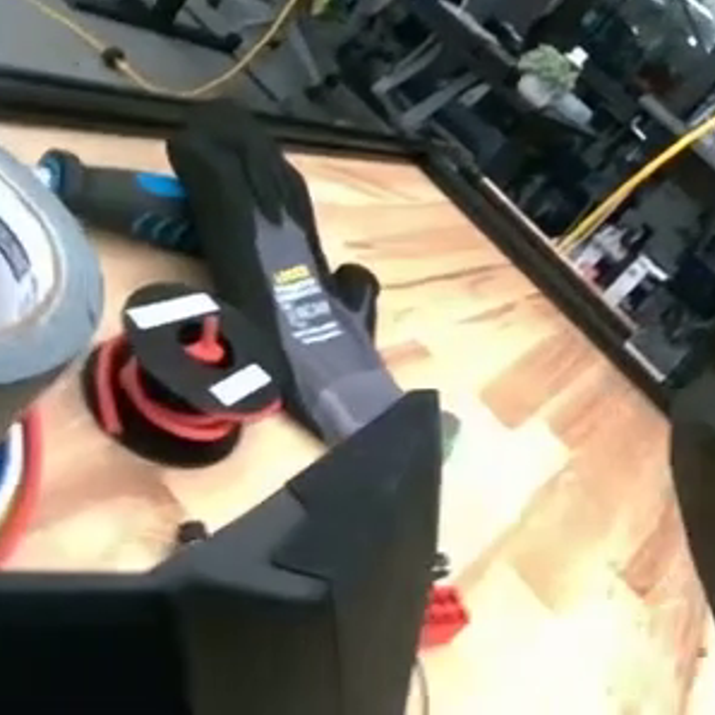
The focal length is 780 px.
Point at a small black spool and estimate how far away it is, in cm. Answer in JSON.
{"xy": [205, 394], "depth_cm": 28.7}
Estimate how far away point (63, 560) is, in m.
0.240
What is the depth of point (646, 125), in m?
1.260
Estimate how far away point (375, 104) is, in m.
3.424
